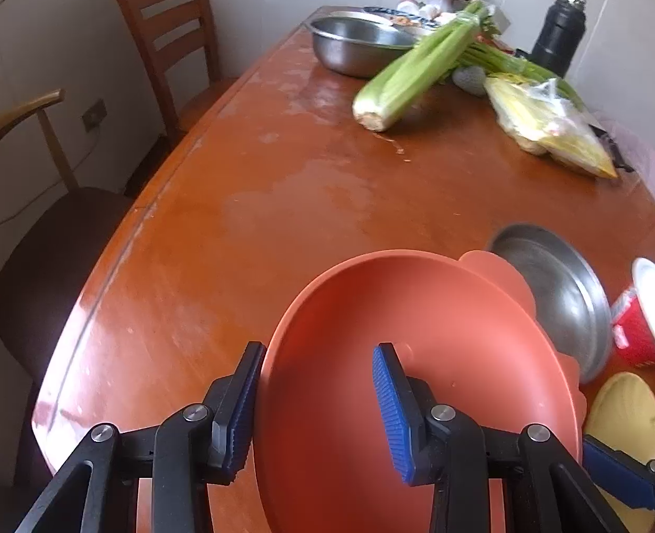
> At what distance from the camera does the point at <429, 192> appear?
10.6 inches.
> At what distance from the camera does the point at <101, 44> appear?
26.0 inches.
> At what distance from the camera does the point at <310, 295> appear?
4.9 inches.
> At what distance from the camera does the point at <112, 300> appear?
6.9 inches.
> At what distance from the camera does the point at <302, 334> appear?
4.7 inches.
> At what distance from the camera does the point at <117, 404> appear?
5.6 inches.
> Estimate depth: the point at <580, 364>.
7.3 inches.
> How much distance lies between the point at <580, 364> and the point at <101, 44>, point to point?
51.4 inches.
